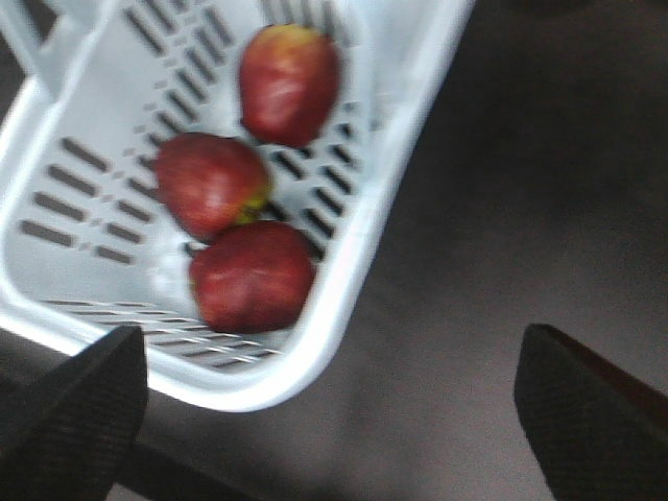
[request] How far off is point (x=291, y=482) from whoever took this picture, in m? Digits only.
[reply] 0.353
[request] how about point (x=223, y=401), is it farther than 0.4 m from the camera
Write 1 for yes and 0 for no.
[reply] 0
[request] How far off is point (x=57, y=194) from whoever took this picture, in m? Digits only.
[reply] 0.280
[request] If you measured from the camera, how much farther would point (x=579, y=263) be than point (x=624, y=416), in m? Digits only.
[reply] 0.278
